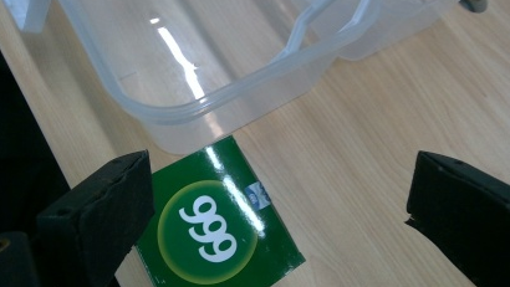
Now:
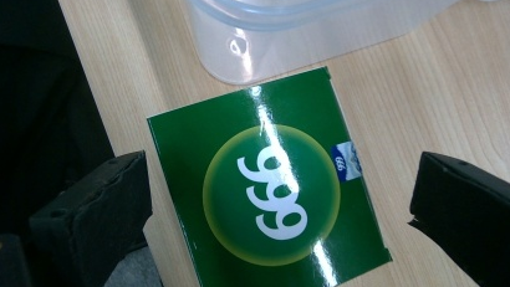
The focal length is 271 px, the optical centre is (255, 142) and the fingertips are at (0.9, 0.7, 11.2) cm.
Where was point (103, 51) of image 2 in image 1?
[75, 149]
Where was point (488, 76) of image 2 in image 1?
[377, 109]
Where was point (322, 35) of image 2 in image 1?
[244, 105]
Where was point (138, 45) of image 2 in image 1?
[103, 139]
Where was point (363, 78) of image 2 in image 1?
[283, 129]
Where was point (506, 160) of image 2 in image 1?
[409, 169]
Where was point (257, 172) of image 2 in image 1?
[194, 216]
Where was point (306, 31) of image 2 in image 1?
[233, 105]
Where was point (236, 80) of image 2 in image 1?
[182, 151]
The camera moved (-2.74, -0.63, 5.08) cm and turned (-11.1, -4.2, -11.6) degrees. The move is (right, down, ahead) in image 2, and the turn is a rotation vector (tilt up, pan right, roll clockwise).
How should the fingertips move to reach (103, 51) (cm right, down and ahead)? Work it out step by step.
Match in image 1: (75, 149)
Lens distortion: small, but the shift is too small to rely on once the turn is undone
Estimated depth ~ 17.2 cm
Right of the camera = (x - centre x) * depth / focal length = (103 - 255) * 17.2 / 271 = -9.6 cm
Down from the camera = (y - centre y) * depth / focal length = (51 - 142) * 17.2 / 271 = -5.8 cm
From the fingertips = (right, down, depth) - fingertips = (-9.6, -5.8, 17.2) - (0.9, 0.7, 11.2) = (-10.5, -6.5, 6.0) cm
Between the fingers? no
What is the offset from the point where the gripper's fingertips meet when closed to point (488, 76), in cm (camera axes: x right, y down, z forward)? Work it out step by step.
Match in image 1: (377, 109)
Lens distortion: small
With the camera's turn undone = (377, 109) rotated by (11.1, 4.2, 11.6) degrees = (417, 82)
Parallax in x = 417 - 488 = -71 px
Pixels from centre = 417 - 255 = 162 px
Depth = (focal length * move right - pixels from centre * move ahead) / parallax = (271 * (-2.74) - 162 * 5.08) / (-71) = (-742.54 - 822.96) / (-71) = -1565.5 / (-71) = 22.0 cm
Right of the camera ~ 19.0 cm
Down from the camera ~ -5.5 cm
From the fingertips = (right, down, depth) - fingertips = (19.0, -5.5, 22.0) - (0.9, 0.7, 11.2) = (18.1, -6.2, 10.8) cm
Between the fingers? no
